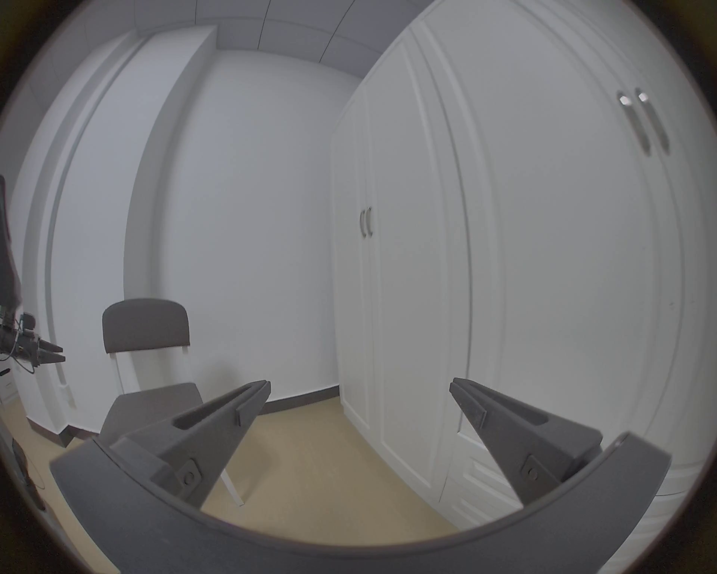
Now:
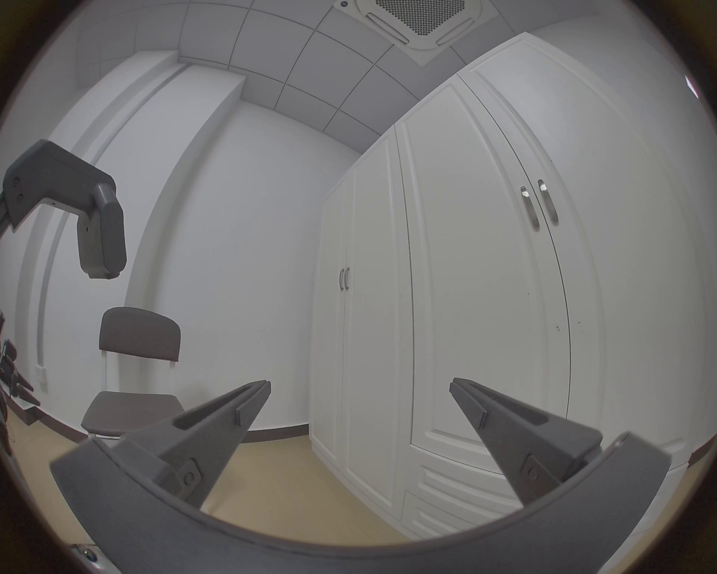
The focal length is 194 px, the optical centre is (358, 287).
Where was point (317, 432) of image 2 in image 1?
[348, 397]
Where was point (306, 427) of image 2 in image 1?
[337, 389]
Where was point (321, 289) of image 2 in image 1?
[339, 238]
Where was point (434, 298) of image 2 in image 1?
[505, 244]
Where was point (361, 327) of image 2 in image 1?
[393, 283]
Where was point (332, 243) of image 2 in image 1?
[347, 180]
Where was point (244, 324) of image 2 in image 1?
[258, 289]
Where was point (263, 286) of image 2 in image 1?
[273, 243]
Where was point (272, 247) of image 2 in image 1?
[277, 197]
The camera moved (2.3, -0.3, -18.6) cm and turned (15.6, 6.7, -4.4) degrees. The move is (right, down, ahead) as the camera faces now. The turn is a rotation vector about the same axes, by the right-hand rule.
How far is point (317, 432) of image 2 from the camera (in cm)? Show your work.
Match in image 1: (348, 397)
Lens distortion: too large to triangulate
Estimated depth ≈ 95.6 cm
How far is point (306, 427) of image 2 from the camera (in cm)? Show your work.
Match in image 1: (337, 389)
Lens distortion: too large to triangulate
Estimated depth ≈ 120.8 cm
